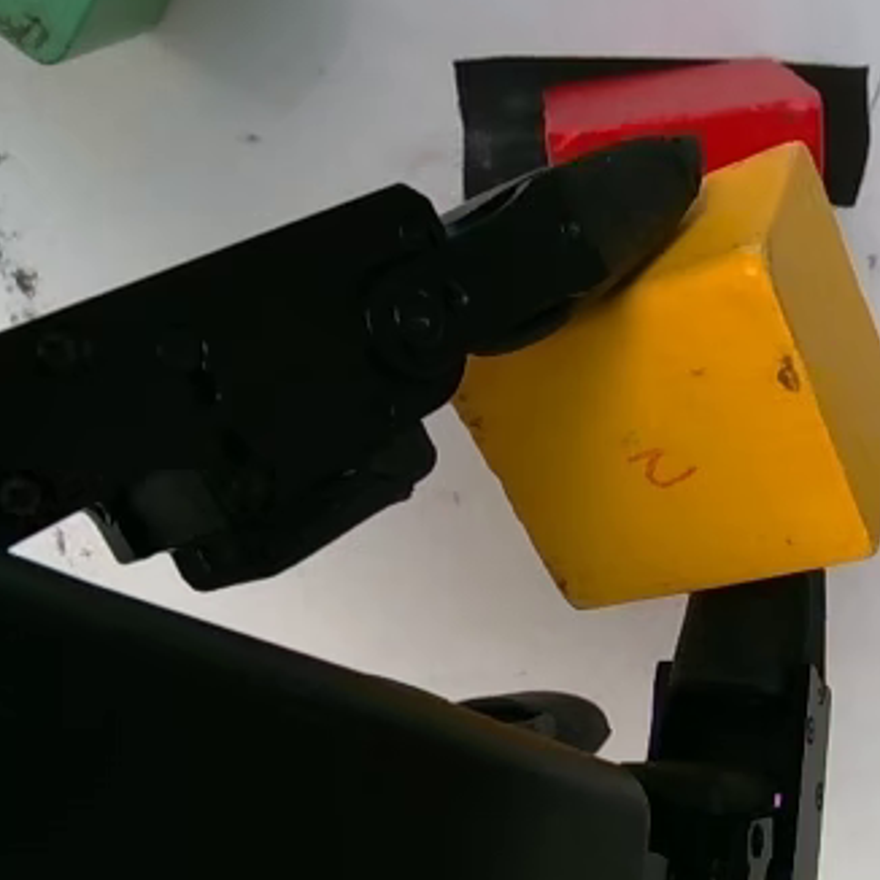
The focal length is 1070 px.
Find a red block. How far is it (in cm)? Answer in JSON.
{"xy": [746, 106], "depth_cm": 17.8}
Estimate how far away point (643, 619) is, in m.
0.30
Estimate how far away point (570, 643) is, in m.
0.30
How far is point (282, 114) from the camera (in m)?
0.22
